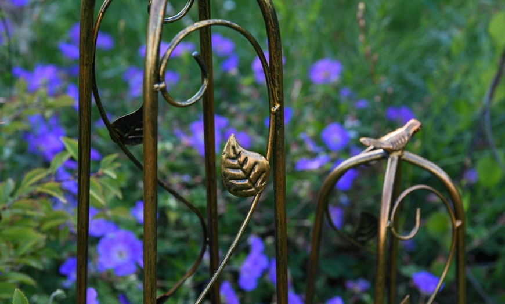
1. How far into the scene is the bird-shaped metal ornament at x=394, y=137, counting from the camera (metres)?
The camera is 0.820 m from the bird-shaped metal ornament at x=394, y=137.
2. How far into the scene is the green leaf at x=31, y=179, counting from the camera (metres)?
The camera is 0.908 m from the green leaf at x=31, y=179.
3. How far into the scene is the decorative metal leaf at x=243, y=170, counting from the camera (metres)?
The camera is 0.711 m from the decorative metal leaf at x=243, y=170.
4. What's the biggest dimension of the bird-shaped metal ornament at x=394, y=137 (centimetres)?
close to 6.9 cm
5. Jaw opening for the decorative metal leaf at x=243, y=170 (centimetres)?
Looks like 4.6 cm.
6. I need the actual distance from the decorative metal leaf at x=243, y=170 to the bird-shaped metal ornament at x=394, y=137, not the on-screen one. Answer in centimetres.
It's about 20.1 cm.
